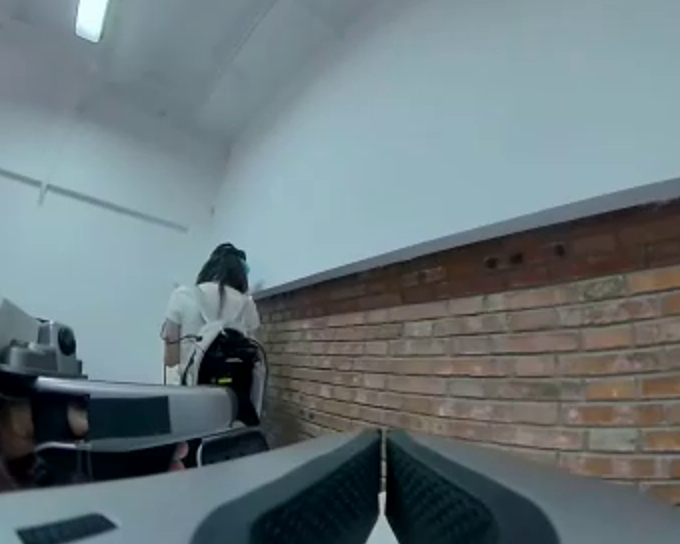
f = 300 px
What's the camera's distance to pixel (x=391, y=55)? Answer in mm. Roughly is fine.
1251 mm
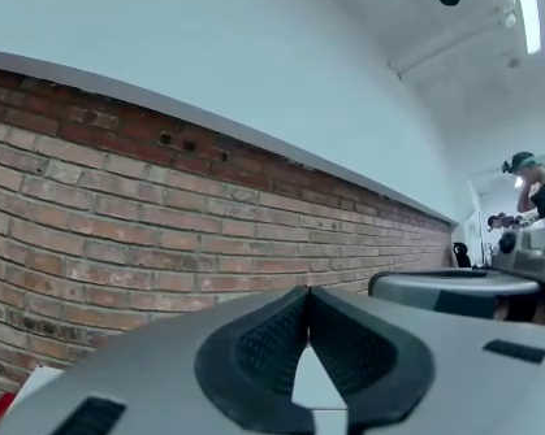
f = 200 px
What's the camera's distance to pixel (x=320, y=240)? Answer in mm. Roughly is fine.
850 mm
